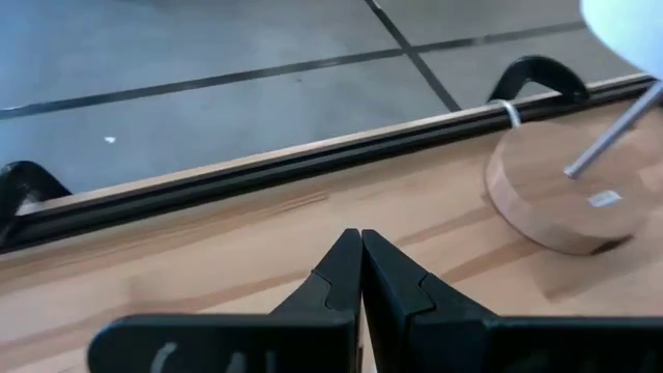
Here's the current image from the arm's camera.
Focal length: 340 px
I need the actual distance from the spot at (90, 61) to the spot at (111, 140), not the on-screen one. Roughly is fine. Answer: 0.63 meters or so.
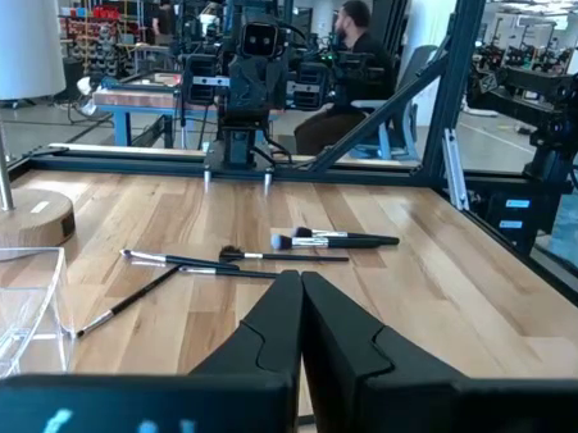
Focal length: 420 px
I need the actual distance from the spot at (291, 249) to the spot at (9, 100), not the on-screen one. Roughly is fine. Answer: 0.34 meters or so.
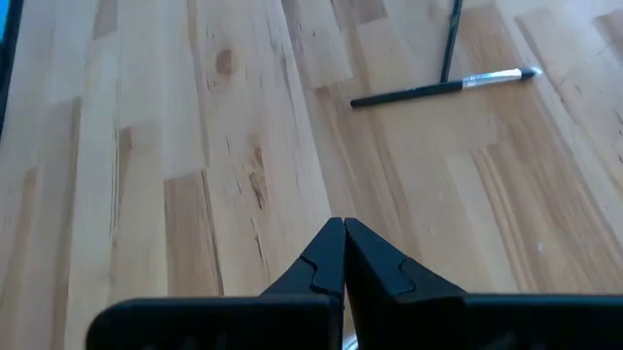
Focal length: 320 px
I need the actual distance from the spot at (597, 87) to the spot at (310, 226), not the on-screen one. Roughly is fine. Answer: 0.22 meters or so.
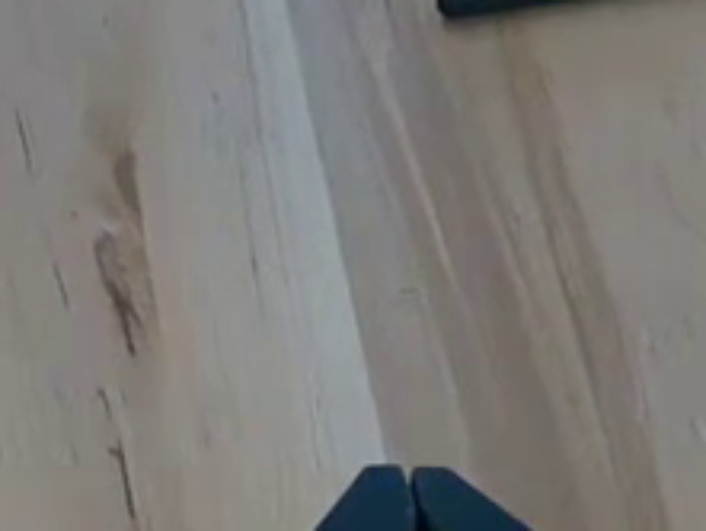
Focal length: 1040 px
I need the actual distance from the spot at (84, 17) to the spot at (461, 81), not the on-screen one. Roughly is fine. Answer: 0.10 meters or so.
